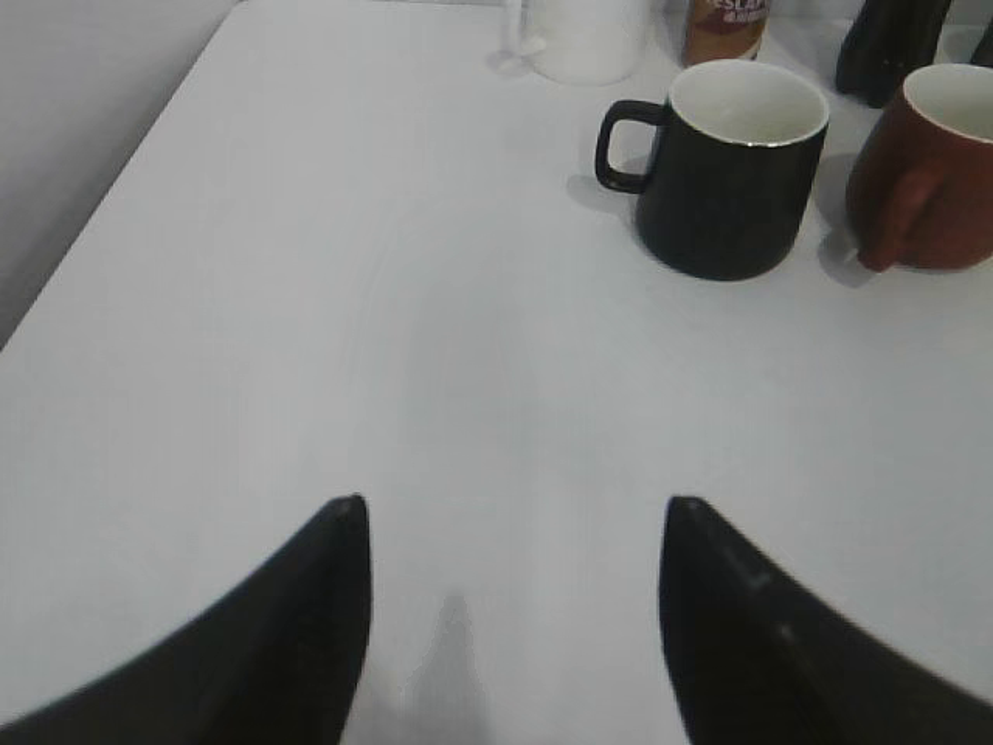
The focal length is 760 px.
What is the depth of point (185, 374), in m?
0.370
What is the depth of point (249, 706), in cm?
6.9
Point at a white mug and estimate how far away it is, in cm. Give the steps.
Position in the image: (581, 42)
Opposite edges: (509, 42), (644, 42)
Span in pixels = 644 − 509 = 135 px
Real span ≈ 10.0 cm
Depth = focal length × real span ÷ span in pixels = 760 × 10.0 ÷ 135 = 56.3 cm
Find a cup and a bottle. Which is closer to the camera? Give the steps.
Cup: pixel (725, 185), depth ≈ 37.7 cm
Bottle: pixel (891, 39), depth ≈ 51.1 cm
Comparison: 37.7 < 51.1
Closer to the camera: cup
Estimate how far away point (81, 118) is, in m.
0.527
